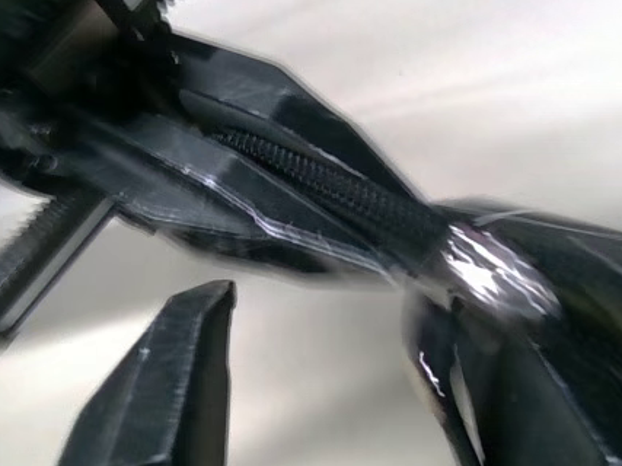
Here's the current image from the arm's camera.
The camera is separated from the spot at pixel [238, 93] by 10.3 cm.
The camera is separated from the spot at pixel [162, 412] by 6.1 cm.
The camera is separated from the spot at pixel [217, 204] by 9.1 cm.
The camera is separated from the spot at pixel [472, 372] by 8.5 cm.
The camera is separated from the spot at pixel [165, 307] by 7.8 cm.
